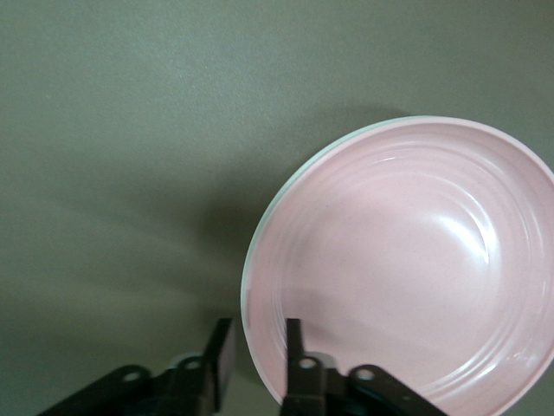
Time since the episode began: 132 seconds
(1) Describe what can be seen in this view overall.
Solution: A shiny, round pink plate with a pale edge showing along its left side sits on a plain grey-green surface, partly cut off by the right side of the photo. Two black gripper jaws come in from the bottom, one on each side of the plate's rim. Soft shadows fall on the surface to the left of the plate.
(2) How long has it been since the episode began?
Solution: It has been 132 seconds since the episode began.
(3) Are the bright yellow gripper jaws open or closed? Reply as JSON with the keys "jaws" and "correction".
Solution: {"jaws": "open", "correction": "The gripper jaws are black, not bright yellow."}
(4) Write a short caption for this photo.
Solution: A gripper reaches the edge of a round pink plate on a plain grey-green surface.
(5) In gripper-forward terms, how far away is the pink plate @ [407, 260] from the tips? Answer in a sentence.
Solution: The gripper's remaining advance to be level with the pink plate @ [407, 260] is 1.8in.
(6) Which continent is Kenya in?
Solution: Kenya is in Africa.
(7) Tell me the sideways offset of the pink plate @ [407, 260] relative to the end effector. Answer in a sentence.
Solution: The off-center distance of the pink plate @ [407, 260] from the gripper centerline is 3.5in to the right.
